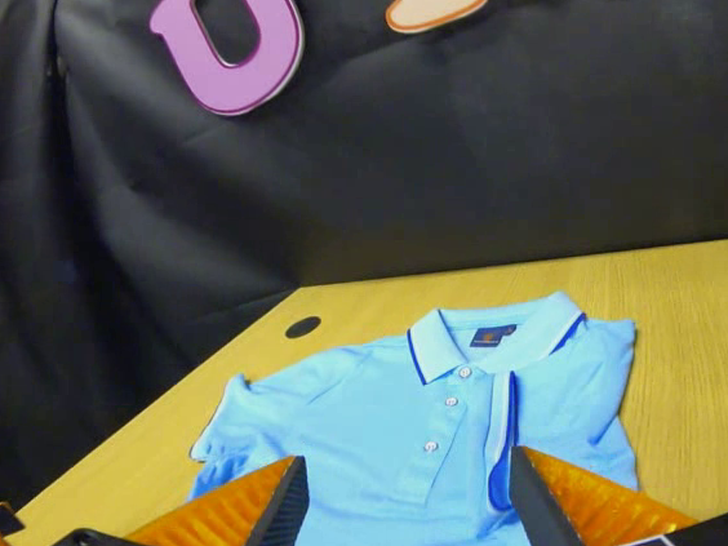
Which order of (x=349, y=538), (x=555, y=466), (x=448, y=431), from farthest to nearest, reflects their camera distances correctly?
1. (x=448, y=431)
2. (x=349, y=538)
3. (x=555, y=466)

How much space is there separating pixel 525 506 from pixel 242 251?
627 mm

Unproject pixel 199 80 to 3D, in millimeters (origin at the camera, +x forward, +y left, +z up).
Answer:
(509, 247, 317)

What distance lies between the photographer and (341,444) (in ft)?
1.000

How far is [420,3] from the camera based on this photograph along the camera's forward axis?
0.357 m

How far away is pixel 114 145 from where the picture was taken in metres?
0.653

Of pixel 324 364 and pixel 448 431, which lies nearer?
pixel 448 431

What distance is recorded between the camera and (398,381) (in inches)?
14.34

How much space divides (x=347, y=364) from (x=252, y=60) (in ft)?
1.463

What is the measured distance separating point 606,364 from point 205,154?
1.976 ft

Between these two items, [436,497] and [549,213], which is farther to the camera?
[549,213]

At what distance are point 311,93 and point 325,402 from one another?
0.406 m

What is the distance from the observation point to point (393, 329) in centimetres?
46.7

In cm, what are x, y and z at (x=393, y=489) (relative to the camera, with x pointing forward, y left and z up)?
(23.9, -1.6, -16.3)

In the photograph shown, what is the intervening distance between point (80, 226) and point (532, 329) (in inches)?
34.14

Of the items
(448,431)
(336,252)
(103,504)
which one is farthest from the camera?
(336,252)

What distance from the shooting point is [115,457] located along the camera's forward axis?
387 mm

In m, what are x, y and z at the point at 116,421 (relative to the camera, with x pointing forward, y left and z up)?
(0.715, 0.539, -0.350)

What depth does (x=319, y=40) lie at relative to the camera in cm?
42.7

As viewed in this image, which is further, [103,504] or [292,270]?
[292,270]

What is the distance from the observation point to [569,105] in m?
0.354

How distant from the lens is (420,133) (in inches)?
17.64

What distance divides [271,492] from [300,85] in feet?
1.645
